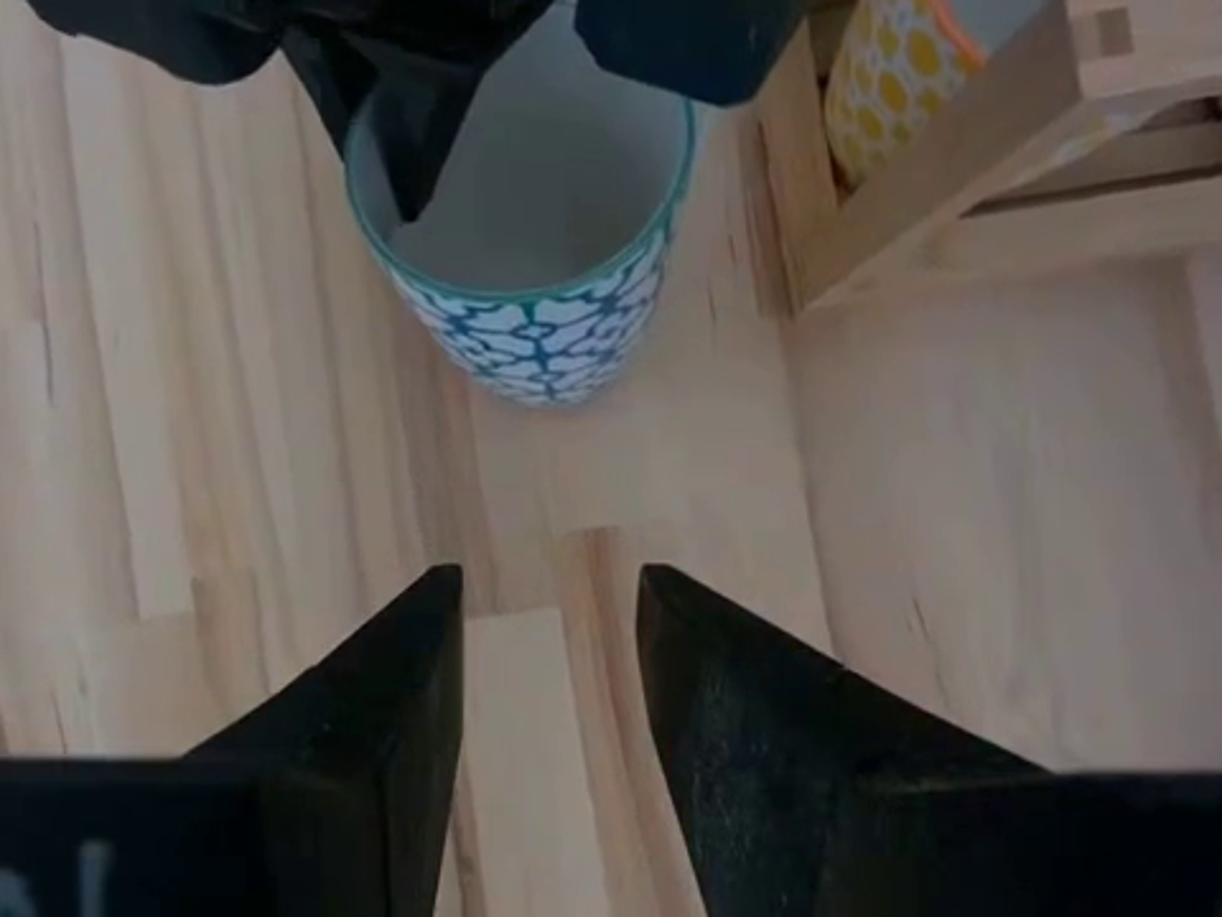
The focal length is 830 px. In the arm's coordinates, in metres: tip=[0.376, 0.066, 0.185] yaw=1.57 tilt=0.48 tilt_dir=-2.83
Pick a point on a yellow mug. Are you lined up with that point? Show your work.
Yellow mug: pixel (917, 47)
Spot straight below the gripper: (604, 574)
Offset right in the picture: about 0.082 m
Offset up in the picture: about 0.132 m
Picture right, in the arm's axes = (cos(yaw), sin(yaw)) = (cos(1.57), sin(1.57)) = (0.001, 1.000)
Picture up, in the arm's axes = (-sin(yaw), cos(yaw)) = (-1.000, 0.001)
Move = offset right * picture right + offset up * picture up = 0.082 * (0.001, 1.000) + 0.132 * (-1.000, 0.001) = (-0.132, 0.082) m
New position = tip + move = (0.376, 0.066) + (-0.132, 0.082) = (0.244, 0.148) m
Distance to move = sqrt((-0.132)^2 + 0.082^2) = 0.155 m
Lined up (within 0.02 m)? 0.155 >= 0.02, so no
